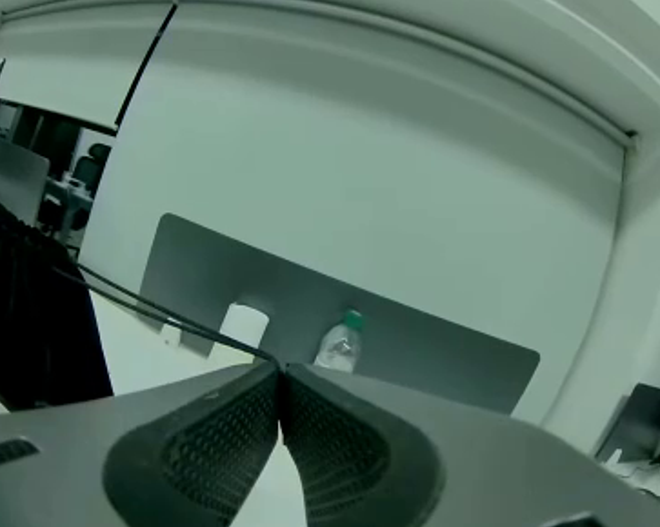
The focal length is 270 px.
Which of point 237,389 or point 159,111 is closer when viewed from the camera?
point 237,389

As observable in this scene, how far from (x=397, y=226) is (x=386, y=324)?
32.9cm

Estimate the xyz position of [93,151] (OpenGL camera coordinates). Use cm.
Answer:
(-228.9, 105.5, -195.6)

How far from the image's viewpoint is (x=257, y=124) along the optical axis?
0.70 m

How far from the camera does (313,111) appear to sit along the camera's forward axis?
69.6 centimetres

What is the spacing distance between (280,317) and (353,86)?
0.65m

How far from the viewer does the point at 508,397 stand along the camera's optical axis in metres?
0.50

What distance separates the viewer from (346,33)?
0.67 meters

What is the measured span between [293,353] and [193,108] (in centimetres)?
75.7

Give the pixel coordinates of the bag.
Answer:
[28, 304]

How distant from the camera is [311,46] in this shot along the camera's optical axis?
67.6cm

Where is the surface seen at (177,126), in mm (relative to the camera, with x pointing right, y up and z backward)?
(-466, 421, -702)

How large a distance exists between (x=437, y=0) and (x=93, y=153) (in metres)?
2.98

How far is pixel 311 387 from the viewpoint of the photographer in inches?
3.64

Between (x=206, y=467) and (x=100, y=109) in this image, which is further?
(x=100, y=109)

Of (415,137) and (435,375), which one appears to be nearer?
(435,375)

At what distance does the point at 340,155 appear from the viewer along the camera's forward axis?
0.71m

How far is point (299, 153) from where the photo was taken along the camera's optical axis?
70.8 cm
